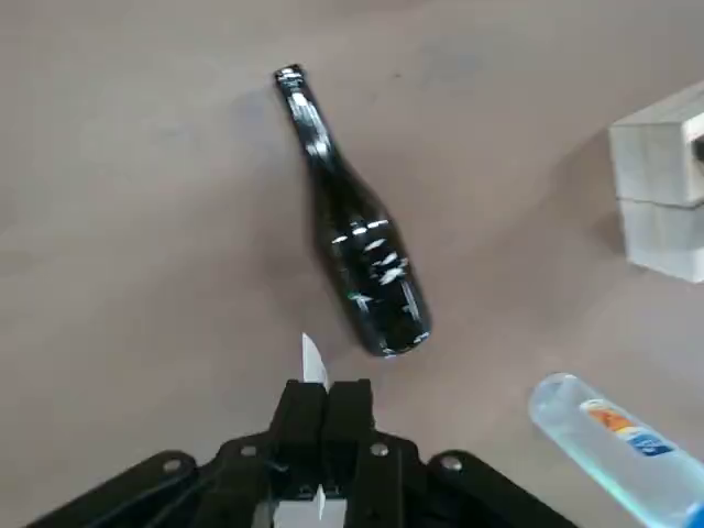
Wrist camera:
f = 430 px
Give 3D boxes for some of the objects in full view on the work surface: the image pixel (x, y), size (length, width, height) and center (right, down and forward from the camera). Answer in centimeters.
dark glass bottle: [356, 240]; [28.5, 7.5, 8.5]; [-0.8, -4.6, 42.5] cm

